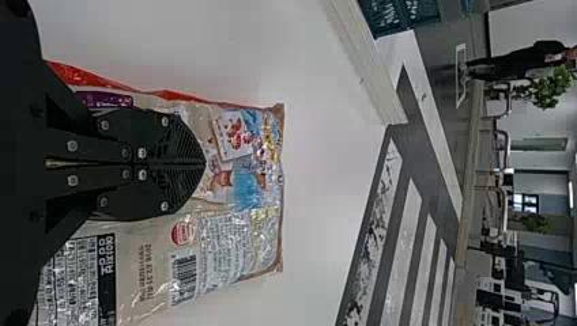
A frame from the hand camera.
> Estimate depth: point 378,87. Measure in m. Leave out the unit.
0.536
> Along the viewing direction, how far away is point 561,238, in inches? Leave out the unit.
449.7
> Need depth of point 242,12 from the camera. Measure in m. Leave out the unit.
0.305
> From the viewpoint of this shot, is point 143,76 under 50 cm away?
yes
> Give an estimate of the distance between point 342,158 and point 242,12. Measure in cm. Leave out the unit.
25.9
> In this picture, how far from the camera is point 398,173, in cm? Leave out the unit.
289.0
